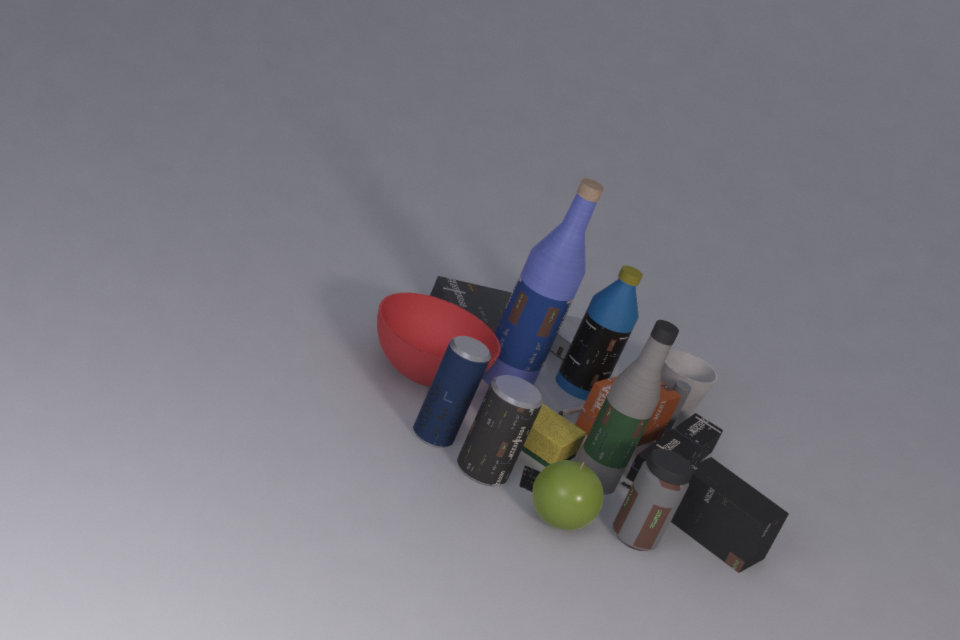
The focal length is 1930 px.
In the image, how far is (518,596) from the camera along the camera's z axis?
2.129 m

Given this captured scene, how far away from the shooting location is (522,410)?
2255mm

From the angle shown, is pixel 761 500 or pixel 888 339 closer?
pixel 761 500

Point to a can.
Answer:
(451, 391)

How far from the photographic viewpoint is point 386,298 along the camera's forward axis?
97.64 inches

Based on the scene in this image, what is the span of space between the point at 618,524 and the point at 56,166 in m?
0.912

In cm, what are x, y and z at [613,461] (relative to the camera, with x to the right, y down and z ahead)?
(16.4, 17.3, 237.1)

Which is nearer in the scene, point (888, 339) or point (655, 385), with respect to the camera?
point (655, 385)

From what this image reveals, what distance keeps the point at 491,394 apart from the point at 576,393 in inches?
13.50

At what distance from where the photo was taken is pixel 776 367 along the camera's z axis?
2926mm

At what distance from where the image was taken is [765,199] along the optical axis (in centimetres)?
356.3

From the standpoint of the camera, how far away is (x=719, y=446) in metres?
2.627

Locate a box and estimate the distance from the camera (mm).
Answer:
(728, 516), 2348 mm

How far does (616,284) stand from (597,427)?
0.253 meters

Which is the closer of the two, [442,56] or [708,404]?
[708,404]

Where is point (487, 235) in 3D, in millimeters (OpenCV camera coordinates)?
(11, -129, 2945)

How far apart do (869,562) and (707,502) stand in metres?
0.281

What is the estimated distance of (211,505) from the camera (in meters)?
2.059

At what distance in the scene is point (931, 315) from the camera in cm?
336.7
